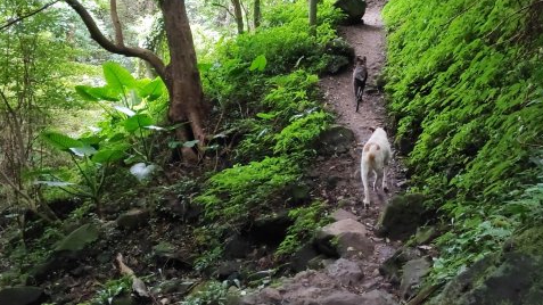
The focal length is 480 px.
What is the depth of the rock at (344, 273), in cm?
494.5
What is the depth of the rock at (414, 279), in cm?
427.7
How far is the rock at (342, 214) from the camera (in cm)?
639.8
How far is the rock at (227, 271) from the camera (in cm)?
623.4
